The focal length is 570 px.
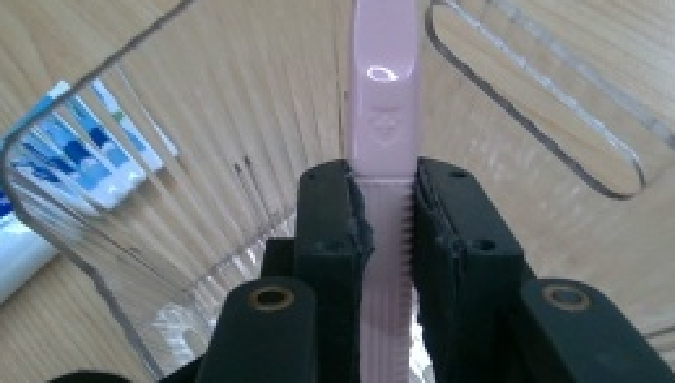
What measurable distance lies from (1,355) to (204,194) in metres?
0.095

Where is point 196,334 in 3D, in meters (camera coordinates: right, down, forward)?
(-0.048, 0.049, 0.193)

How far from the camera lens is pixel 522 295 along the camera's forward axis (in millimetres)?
73

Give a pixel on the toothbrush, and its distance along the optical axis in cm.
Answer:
(381, 108), 9.3 cm

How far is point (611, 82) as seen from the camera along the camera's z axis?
0.229 meters

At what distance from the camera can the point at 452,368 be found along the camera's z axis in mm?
79

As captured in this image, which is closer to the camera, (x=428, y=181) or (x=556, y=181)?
(x=428, y=181)

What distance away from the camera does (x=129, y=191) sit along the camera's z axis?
156mm

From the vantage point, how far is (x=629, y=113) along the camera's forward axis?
0.720 ft

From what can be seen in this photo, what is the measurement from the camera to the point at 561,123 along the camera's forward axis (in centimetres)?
22.0

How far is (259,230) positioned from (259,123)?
5.4 centimetres

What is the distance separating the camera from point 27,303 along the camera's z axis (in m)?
0.200

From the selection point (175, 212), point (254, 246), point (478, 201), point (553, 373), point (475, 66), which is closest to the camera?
point (553, 373)

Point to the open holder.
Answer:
(212, 84)

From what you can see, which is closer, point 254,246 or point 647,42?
point 254,246

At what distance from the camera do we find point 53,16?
0.826 feet

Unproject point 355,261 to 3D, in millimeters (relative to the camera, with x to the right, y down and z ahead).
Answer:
(2, 9, 77)

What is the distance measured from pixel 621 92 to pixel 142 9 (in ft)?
0.681

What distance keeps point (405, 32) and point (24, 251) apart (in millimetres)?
159
